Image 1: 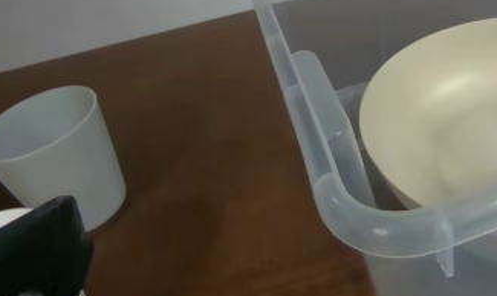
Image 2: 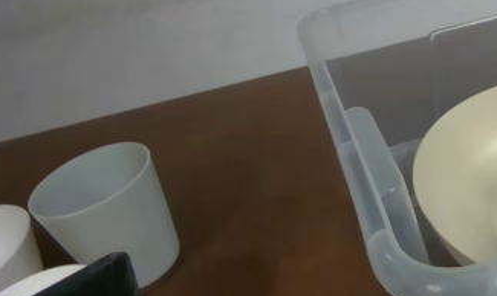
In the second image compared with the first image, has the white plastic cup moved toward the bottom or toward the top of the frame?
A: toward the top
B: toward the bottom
B

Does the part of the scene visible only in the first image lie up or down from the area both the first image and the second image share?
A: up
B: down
B

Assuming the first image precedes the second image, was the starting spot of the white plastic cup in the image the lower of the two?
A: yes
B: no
B

